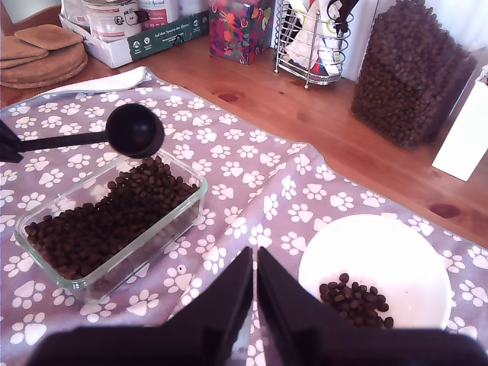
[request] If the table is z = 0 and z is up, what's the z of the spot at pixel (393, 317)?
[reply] 0.041 m
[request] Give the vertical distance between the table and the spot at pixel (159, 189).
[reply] 0.037 m
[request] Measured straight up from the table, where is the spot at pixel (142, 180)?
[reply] 0.043 m
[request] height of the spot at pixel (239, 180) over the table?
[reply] 0.000 m
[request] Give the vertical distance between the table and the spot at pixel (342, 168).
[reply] 0.000 m
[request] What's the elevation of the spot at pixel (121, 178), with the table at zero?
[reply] 0.043 m
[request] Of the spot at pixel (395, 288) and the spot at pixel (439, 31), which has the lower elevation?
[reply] The spot at pixel (395, 288)
